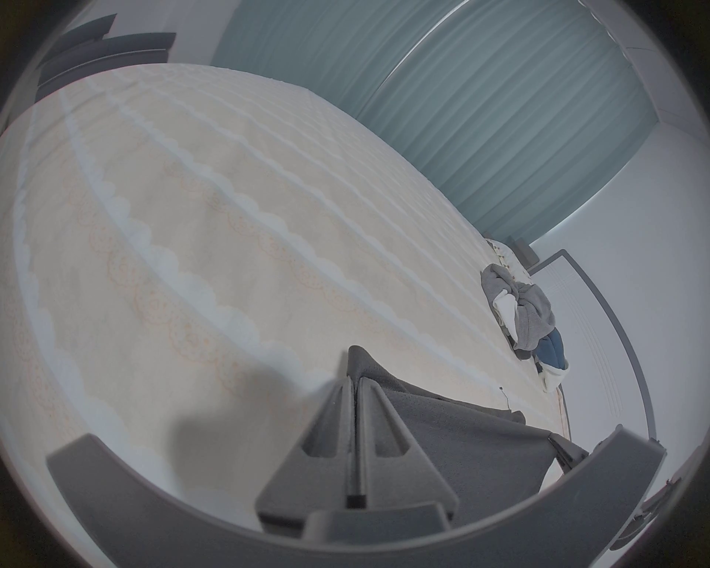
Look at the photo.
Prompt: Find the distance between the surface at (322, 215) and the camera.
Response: 17.9 cm

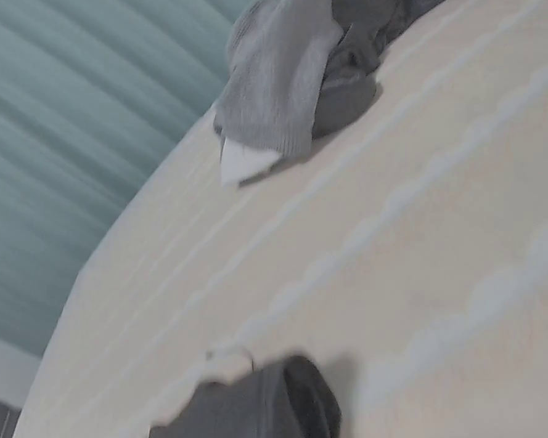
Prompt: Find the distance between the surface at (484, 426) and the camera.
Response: 7.2 cm

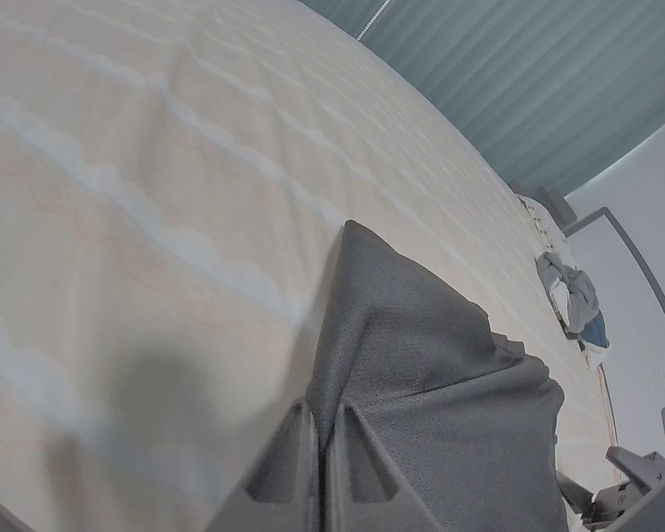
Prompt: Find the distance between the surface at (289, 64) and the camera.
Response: 27.2 cm

